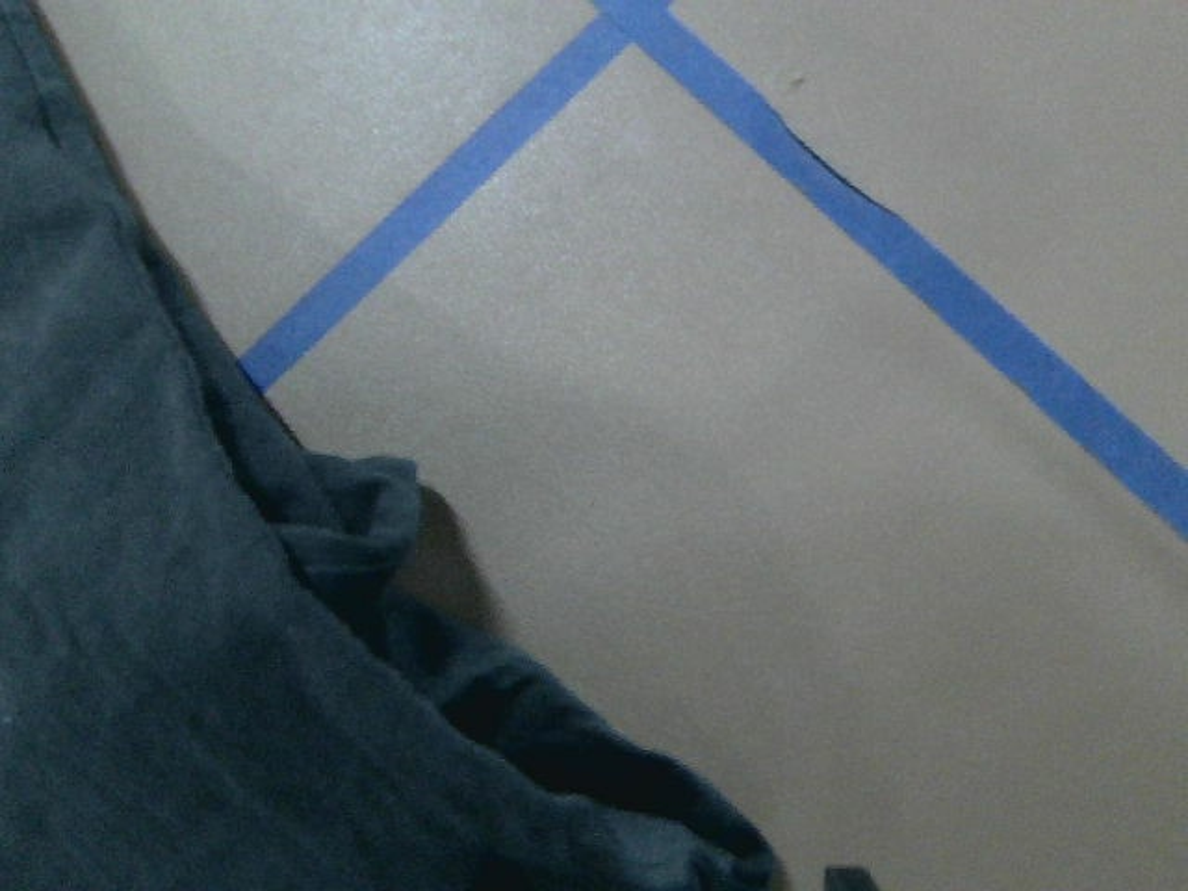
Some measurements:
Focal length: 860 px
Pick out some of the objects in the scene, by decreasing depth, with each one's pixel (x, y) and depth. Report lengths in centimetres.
1. blue tape: [567, 75]; 18.7 cm
2. blue tape: [1151, 474]; 15.7 cm
3. dark blue cloth: [214, 676]; 14.6 cm

